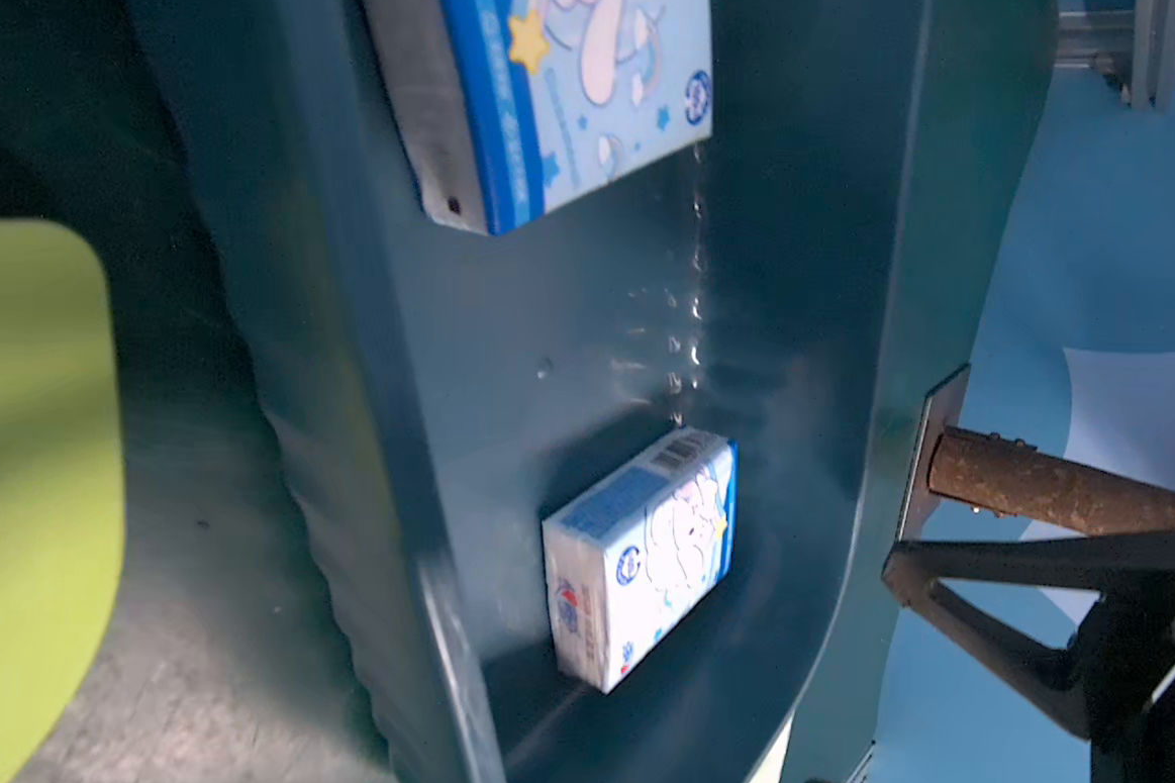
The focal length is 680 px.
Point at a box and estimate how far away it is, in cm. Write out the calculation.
Pixel: (642, 539)
Endpoints: (552, 632), (736, 447)
Size in pixels = sqrt((736 - 552)^2 + (632 - 447)^2) = 261 px
Physical size: about 8.2 cm
Depth = focal length * physical size / size in pixels = 680 * 8.2 / 261 = 21.4 cm
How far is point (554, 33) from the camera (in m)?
0.125
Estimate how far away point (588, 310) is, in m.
0.187
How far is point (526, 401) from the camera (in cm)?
17.7
